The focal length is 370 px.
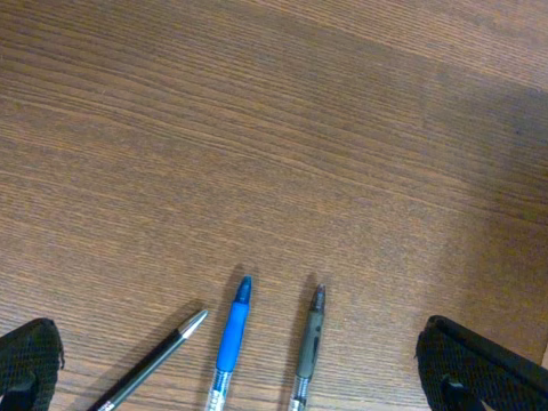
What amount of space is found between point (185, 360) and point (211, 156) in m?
0.127

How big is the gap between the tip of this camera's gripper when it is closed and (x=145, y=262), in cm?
14.5

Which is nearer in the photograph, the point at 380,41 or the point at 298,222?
the point at 298,222

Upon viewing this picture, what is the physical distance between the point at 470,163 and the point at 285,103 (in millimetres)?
140

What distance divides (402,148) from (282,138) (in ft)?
0.280

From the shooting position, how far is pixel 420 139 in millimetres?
269

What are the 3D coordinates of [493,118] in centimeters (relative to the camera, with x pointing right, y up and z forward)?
(16.0, 6.4, 28.3)

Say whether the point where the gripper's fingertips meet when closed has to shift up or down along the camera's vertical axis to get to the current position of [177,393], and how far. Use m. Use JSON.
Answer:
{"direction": "down", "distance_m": 0.079}

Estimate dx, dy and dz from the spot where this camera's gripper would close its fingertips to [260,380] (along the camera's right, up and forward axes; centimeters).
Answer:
(0.0, -7.5, 13.5)

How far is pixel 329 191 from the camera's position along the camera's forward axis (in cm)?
25.1

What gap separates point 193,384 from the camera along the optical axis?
0.221 meters

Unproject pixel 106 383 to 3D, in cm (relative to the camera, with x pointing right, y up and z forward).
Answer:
(-9.9, -10.5, 21.0)

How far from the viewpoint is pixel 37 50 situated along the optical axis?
0.219 m

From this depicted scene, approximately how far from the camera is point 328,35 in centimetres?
26.1

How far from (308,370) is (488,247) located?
0.505 ft

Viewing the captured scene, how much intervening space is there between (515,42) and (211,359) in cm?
31.7

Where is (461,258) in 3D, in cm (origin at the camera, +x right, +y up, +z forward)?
(13.0, -3.7, 26.6)

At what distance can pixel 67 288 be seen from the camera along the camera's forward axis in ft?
0.690

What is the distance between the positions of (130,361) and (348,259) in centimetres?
15.0

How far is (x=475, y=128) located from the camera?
279 millimetres

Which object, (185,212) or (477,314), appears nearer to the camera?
(185,212)

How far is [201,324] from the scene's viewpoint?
0.225m

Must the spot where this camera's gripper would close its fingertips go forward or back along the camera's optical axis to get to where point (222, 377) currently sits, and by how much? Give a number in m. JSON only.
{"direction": "forward", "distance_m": 0.122}

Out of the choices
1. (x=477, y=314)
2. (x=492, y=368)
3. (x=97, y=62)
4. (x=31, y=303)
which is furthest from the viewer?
(x=477, y=314)

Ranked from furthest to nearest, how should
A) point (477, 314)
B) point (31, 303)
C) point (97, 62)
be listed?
point (477, 314)
point (97, 62)
point (31, 303)

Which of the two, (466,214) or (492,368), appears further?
(466,214)

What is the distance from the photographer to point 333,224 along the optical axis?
249 millimetres
